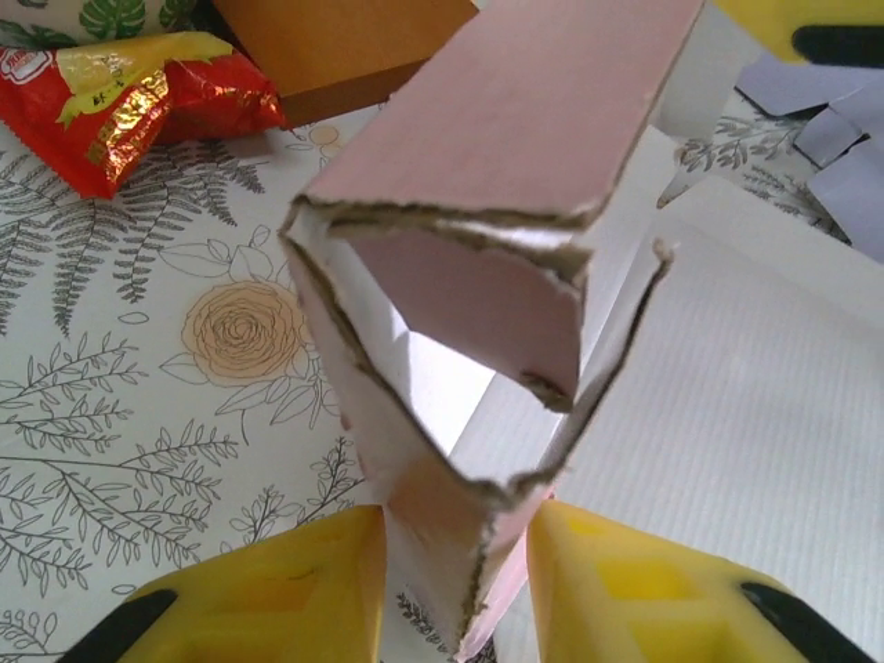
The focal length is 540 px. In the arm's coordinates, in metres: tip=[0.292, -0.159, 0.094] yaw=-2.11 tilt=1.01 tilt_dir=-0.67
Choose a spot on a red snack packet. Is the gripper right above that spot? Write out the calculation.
Red snack packet: at (123, 104)
Going straight down, the gripper lands at: (405, 580)
Gap right in the picture ≈ -0.104 m
Gap up in the picture ≈ 0.139 m
Picture right, in the arm's axes = (cos(yaw), sin(yaw)) = (cos(-2.11), sin(-2.11)) = (-0.513, -0.858)
Picture up, in the arm's axes = (-sin(yaw), cos(yaw)) = (0.858, -0.513)
Move = gap right × picture right + gap up × picture up = -0.104 × (-0.513, -0.858) + 0.139 × (0.858, -0.513) = (0.173, 0.018) m
Target = tip + move = (0.292, -0.159) + (0.173, 0.018) = (0.465, -0.141) m
Distance to move = √(0.173² + 0.018²) = 0.174 m
Lined up (within 0.02 m)? 0.174 ≥ 0.02, so no
